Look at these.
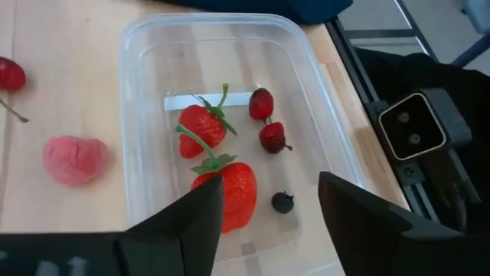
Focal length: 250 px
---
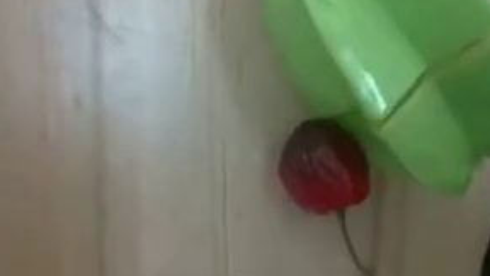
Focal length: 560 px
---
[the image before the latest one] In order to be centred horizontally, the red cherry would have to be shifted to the right.
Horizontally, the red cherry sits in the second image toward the right.
